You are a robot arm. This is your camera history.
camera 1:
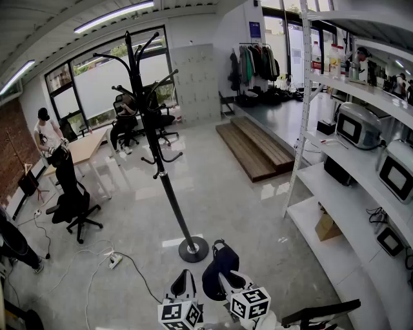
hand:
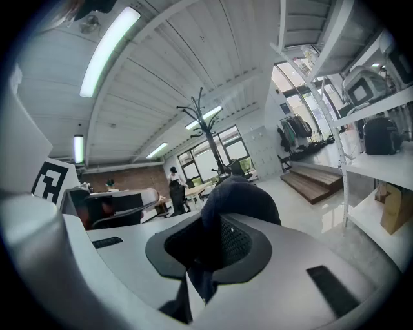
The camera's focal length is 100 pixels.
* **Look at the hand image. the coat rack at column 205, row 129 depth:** 0.7m
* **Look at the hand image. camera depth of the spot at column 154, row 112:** 2.1m
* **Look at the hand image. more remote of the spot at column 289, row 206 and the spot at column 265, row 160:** the spot at column 265, row 160
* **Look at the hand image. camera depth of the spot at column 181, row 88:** 1.7m
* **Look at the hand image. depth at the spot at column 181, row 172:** 4.6m
